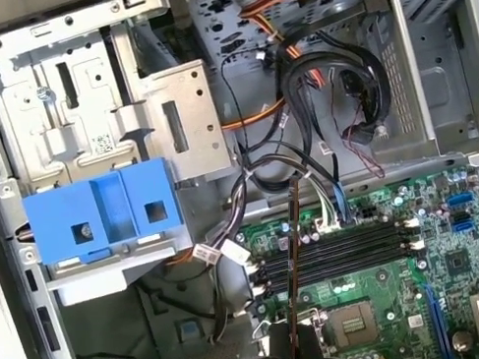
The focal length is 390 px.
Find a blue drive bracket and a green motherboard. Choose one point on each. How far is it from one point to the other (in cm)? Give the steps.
Blue drive bracket: pixel (127, 205), depth: about 20.8 cm
Green motherboard: pixel (426, 300), depth: about 36.7 cm
Difference across the image: about 24.3 cm
Depth difference = 36.7 - 20.8 = 15.9 cm
Straight-line distance = sqrt(difference across the image^2 + depth difference^2) = sqrt(24.3^2 + 15.9^2) = 29.0 cm
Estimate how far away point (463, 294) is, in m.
0.366
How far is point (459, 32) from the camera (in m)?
0.338
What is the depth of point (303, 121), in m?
0.309
